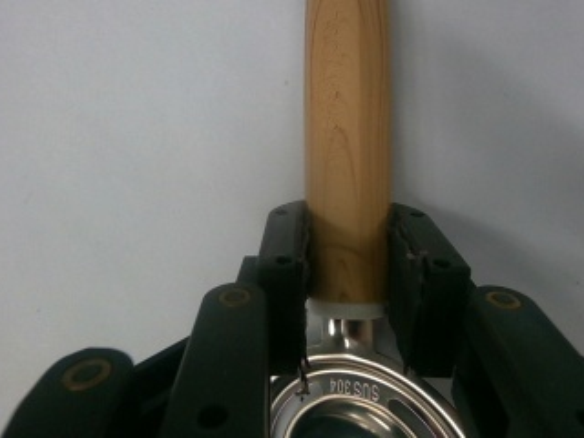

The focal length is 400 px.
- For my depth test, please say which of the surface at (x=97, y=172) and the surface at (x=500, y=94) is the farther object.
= surface at (x=97, y=172)
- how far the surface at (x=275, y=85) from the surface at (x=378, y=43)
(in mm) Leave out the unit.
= 40
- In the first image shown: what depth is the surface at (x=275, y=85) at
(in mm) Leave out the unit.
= 119
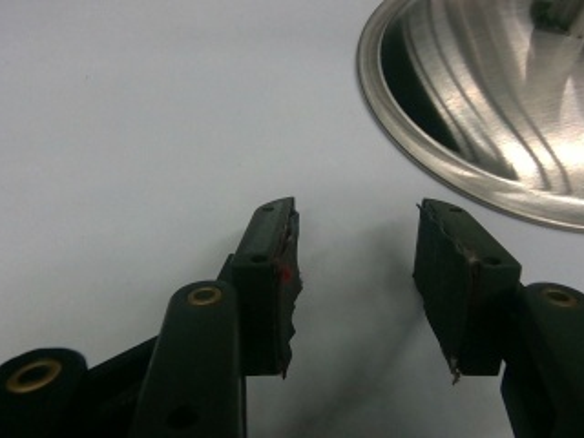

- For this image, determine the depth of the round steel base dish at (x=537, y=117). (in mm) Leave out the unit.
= 128
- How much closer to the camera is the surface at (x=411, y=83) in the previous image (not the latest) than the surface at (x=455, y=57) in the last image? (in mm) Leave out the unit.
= 39
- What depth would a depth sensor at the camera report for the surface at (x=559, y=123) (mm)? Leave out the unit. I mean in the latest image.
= 127
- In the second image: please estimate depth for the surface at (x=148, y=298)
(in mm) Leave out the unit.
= 115
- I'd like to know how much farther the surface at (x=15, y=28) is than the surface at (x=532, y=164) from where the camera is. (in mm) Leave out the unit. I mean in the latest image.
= 67
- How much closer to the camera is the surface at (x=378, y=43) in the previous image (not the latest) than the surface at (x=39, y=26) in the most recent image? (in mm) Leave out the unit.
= 101
